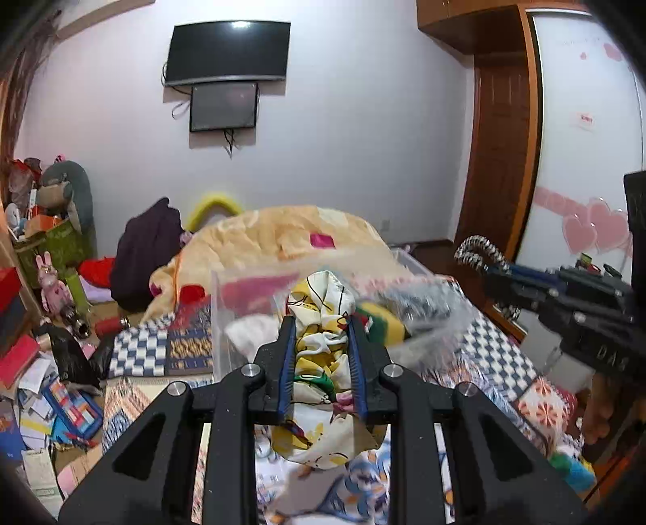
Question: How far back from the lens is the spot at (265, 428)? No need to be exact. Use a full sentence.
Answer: Looking through the camera, the spot at (265, 428) is about 181 millimeters away.

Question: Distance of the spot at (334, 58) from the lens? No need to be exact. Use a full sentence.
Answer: From the viewpoint of this photo, the spot at (334, 58) is 1241 millimeters away.

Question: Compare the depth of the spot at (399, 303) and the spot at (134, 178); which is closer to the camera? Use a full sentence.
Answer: Between the spot at (399, 303) and the spot at (134, 178), the lens is nearest to the spot at (399, 303).

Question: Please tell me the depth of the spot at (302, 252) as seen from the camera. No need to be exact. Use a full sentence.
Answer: The distance from the camera to the spot at (302, 252) is 742 millimeters.

